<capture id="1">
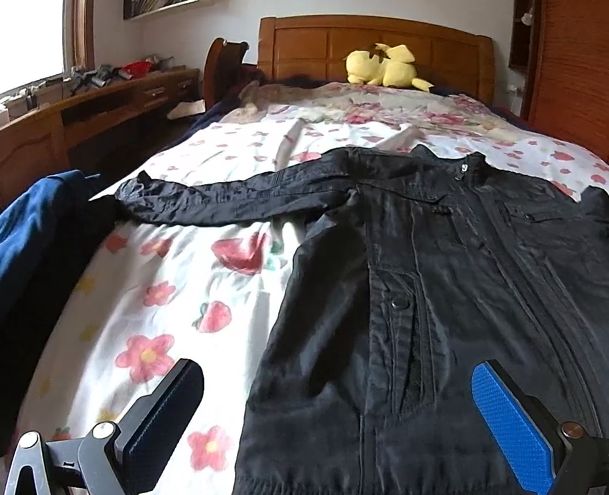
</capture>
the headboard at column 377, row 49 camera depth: 156 cm
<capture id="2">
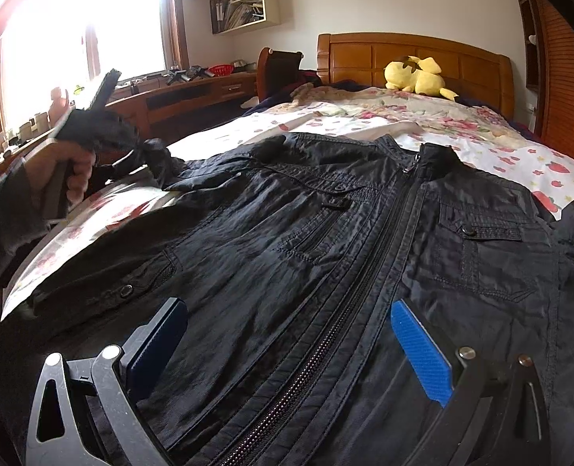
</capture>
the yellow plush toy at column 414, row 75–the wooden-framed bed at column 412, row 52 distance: 31 cm
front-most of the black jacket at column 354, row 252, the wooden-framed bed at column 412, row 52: the black jacket
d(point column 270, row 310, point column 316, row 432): 9 cm
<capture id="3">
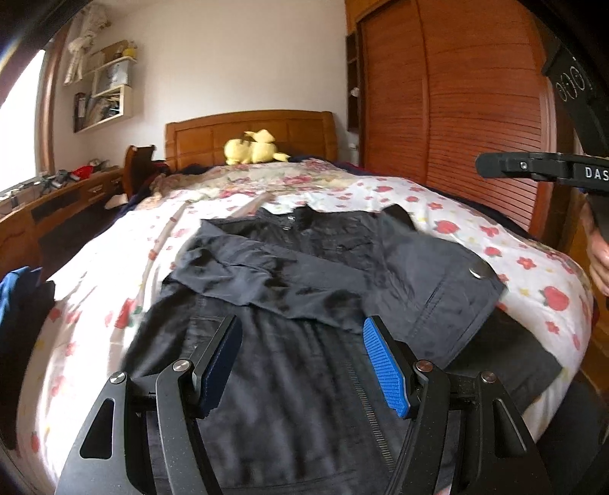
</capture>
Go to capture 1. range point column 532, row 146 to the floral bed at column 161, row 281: 105 cm
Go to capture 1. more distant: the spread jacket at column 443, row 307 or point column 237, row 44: point column 237, row 44
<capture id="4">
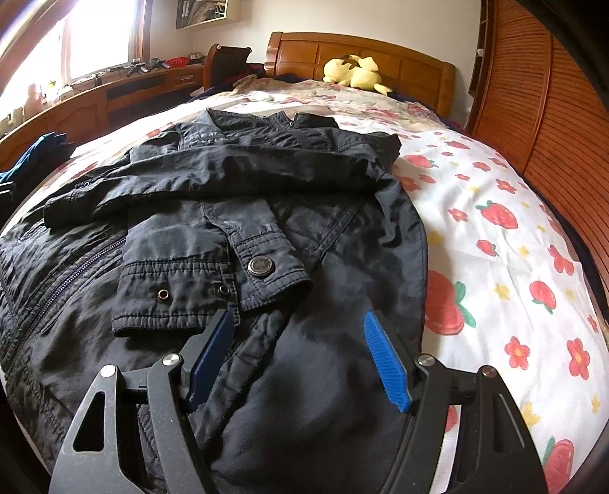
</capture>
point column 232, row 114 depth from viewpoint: 48 cm
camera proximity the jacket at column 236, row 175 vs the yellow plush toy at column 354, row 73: the jacket
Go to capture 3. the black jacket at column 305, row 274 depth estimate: 39 cm
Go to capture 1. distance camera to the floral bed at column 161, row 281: 28 cm
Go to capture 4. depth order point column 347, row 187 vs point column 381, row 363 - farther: point column 347, row 187
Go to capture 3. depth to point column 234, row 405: 16 cm
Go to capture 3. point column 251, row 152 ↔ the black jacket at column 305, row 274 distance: 152 cm
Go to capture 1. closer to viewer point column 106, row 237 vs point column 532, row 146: point column 106, row 237
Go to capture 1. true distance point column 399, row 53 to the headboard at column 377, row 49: 13 cm
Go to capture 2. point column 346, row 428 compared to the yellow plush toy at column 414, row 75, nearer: point column 346, row 428
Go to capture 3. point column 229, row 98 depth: 163 cm
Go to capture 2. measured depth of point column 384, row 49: 126 cm
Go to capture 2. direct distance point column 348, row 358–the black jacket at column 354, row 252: 10 cm
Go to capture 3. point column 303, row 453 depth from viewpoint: 13 cm
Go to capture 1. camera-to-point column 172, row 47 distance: 179 cm
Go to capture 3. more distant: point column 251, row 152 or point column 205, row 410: point column 251, row 152
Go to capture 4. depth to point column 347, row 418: 9 cm
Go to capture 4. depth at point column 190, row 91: 132 cm
